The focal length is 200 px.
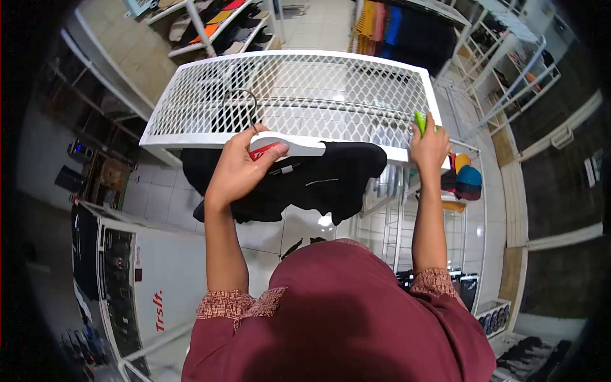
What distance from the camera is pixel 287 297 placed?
0.262 meters

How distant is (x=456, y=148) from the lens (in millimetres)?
1552

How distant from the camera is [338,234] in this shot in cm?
145.4

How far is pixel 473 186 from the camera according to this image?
2.812 ft

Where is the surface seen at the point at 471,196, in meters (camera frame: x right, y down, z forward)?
(0.878, 0.039, 0.859)

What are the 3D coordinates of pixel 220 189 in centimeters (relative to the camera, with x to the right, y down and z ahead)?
(-13.3, 0.0, 24.8)

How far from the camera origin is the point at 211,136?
1.462 ft

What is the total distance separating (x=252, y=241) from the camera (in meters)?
1.376

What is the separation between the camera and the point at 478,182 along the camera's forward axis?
84.4 cm

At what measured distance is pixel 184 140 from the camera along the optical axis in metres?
0.423

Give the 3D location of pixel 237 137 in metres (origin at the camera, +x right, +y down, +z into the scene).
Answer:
(-0.113, -0.074, 0.256)

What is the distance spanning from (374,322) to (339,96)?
33.86 inches

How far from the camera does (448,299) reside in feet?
0.750

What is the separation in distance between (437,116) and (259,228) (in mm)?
1309

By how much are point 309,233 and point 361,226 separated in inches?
15.45

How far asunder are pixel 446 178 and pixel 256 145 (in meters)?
1.028
